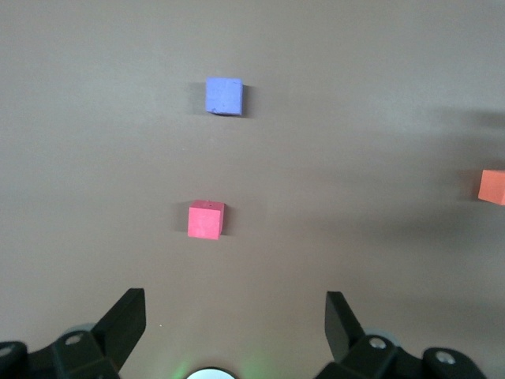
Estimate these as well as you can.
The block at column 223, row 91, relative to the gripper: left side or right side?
Left, that's it.

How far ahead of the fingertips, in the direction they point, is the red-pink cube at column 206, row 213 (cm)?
About 41.2 cm.

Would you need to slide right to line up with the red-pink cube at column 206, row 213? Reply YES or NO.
NO

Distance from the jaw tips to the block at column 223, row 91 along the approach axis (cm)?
38.8 cm in the pointing direction.

